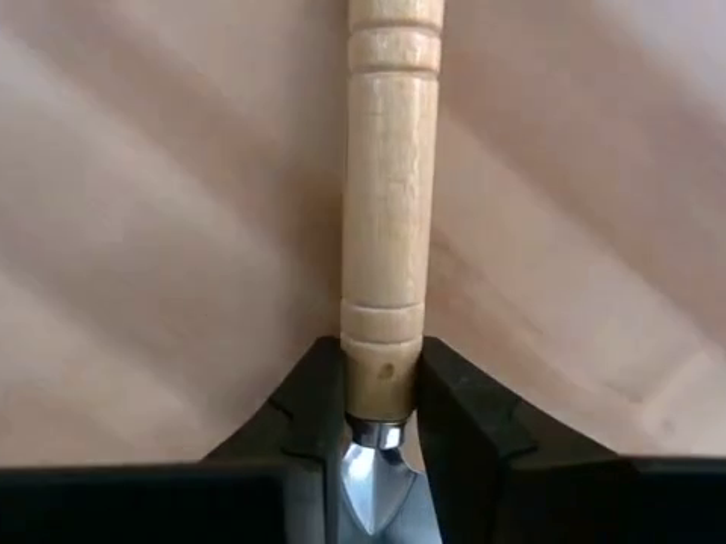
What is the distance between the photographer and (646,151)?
112 mm

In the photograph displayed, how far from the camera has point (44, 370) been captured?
4.46 inches

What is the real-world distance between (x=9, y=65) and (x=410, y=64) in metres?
0.08

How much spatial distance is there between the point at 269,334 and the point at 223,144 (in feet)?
0.15

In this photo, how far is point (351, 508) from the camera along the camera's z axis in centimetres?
11.0

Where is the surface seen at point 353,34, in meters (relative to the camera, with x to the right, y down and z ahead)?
(-0.002, -0.043, 0.088)

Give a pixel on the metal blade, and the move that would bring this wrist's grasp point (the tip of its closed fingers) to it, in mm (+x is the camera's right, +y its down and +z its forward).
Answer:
[371, 487], offset (-3, 29, -2)

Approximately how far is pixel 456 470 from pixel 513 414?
0.01 metres

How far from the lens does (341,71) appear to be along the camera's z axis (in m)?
0.10

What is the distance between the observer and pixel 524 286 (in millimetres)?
117

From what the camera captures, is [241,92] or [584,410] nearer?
[241,92]

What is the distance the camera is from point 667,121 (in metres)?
0.11

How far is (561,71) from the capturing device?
10.6cm

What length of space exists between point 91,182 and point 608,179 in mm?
115

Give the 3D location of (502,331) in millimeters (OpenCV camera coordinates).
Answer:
(33, 14, 119)

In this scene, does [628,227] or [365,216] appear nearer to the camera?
[365,216]

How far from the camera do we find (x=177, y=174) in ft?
0.35

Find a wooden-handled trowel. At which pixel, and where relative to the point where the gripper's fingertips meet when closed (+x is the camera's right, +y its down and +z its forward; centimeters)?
(384, 180), offset (-0.1, -3.5, -2.0)
